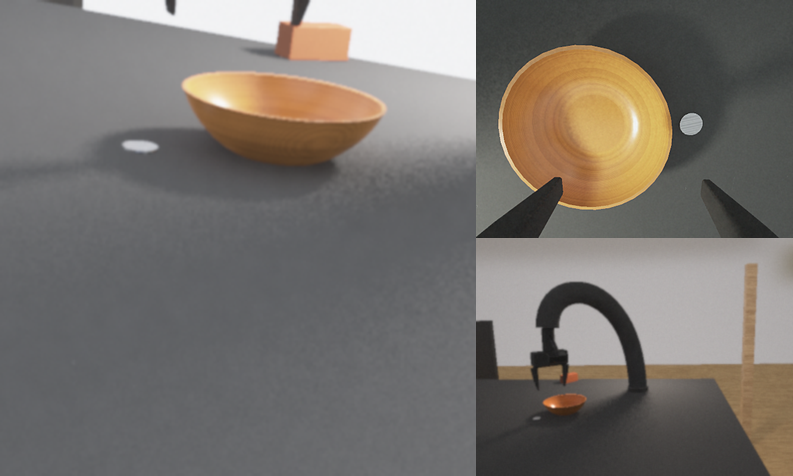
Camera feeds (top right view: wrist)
the bowl at [585, 126] observed depth: 19.9 cm
the coin at [691, 124] observed depth: 20.2 cm
the spot at [717, 232] observed depth: 24.0 cm
the spot at [692, 89] observed depth: 19.4 cm
the spot at [483, 179] observed depth: 21.7 cm
the spot at [764, 50] observed depth: 18.6 cm
farther from lens, the spot at [729, 57] or the spot at [746, 162]: the spot at [746, 162]
range to the spot at [489, 133]: 20.4 cm
